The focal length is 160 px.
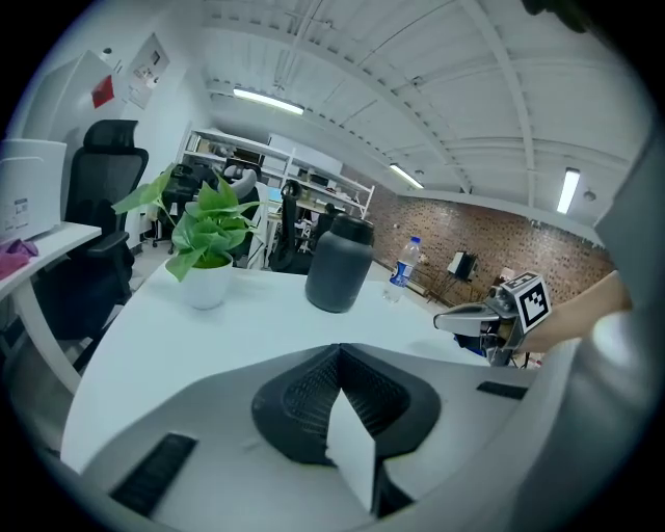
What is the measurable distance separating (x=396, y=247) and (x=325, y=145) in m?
3.557

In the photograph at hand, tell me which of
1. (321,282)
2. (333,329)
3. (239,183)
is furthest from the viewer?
(239,183)

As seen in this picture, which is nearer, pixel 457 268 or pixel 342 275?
pixel 342 275

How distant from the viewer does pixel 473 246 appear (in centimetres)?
307.6

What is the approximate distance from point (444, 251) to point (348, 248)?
4.385m

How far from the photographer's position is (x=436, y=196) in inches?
150.95

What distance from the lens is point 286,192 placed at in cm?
123.9

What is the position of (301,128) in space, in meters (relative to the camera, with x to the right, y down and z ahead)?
(-0.750, -3.105, 2.882)

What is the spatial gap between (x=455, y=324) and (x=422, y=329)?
0.221 meters

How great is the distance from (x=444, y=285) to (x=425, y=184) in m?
2.987

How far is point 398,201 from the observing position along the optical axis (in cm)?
493.0

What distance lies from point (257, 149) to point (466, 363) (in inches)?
153.92

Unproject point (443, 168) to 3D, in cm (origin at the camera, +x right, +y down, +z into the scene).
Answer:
(250.6, -221.0, 287.6)

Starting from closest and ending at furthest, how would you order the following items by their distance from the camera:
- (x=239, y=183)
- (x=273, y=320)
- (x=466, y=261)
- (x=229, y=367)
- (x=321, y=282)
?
1. (x=229, y=367)
2. (x=273, y=320)
3. (x=321, y=282)
4. (x=239, y=183)
5. (x=466, y=261)

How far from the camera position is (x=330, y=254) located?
1.049 feet

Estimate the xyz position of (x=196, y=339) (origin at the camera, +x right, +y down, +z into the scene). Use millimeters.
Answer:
(-189, 103, 162)

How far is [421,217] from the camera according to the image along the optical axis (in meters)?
4.244

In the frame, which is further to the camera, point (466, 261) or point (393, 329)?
point (466, 261)

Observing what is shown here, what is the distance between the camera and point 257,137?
10.336 feet

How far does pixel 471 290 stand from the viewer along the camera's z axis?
2976mm

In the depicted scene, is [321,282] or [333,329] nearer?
[333,329]

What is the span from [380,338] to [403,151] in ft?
13.178

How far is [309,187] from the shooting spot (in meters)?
3.039
